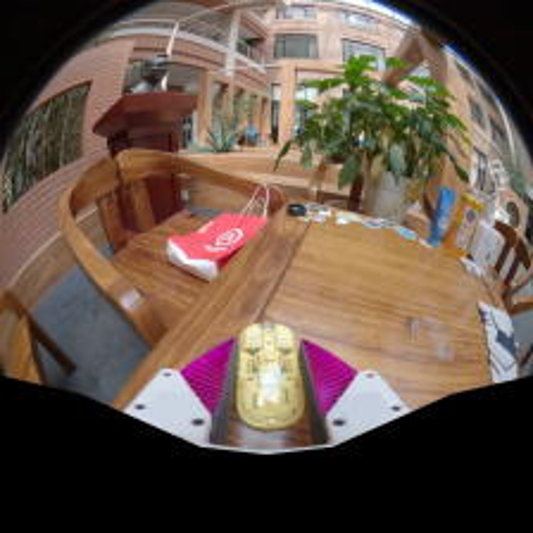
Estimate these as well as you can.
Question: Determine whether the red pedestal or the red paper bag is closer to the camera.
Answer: The red paper bag

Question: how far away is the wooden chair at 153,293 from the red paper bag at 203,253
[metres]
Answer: 0.172 meters

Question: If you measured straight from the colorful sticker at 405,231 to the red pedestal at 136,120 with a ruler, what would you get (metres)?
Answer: 1.418 meters

